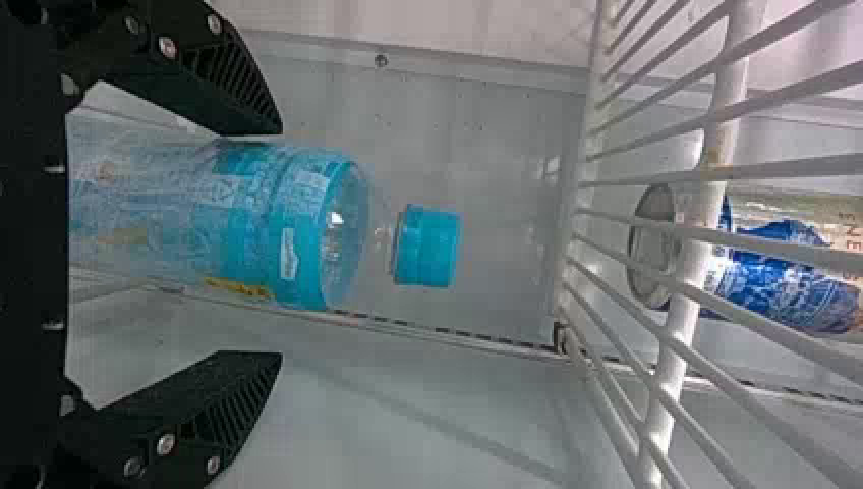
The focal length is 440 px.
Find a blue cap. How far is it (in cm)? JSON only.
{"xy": [430, 229], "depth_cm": 16.2}
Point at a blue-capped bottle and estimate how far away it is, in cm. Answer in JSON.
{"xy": [259, 219], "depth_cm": 14.7}
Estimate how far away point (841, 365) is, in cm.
7.6
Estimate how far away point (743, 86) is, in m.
0.13
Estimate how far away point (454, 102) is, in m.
0.31
